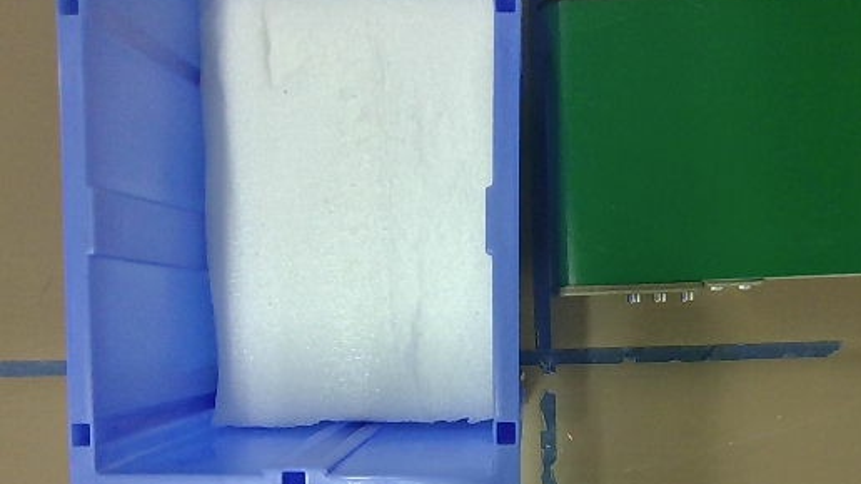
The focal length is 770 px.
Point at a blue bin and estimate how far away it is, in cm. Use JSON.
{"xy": [146, 441], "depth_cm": 38.7}
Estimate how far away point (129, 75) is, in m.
0.377
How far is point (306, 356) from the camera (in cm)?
44.5
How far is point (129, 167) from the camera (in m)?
0.376
